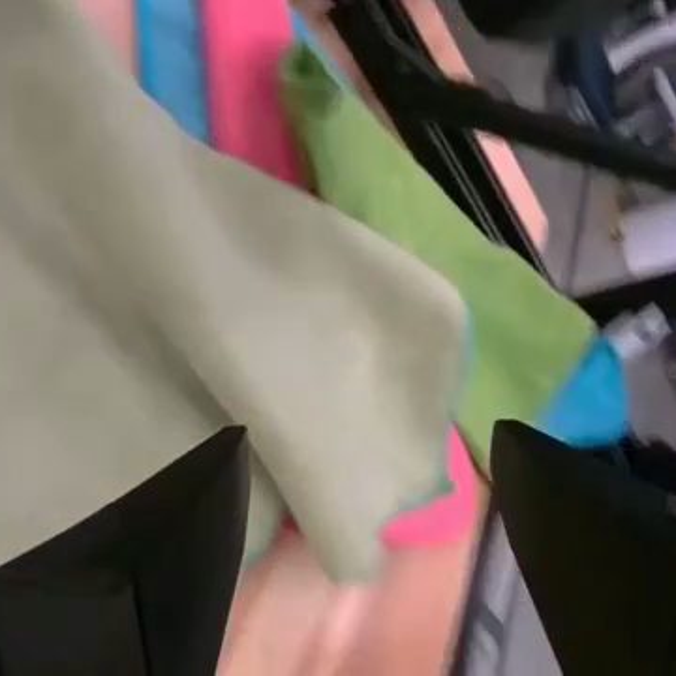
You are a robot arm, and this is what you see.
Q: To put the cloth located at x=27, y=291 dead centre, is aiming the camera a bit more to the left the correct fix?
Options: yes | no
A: yes
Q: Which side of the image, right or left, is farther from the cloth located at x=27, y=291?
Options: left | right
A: right
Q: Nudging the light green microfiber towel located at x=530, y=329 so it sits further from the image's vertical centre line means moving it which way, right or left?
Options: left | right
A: right
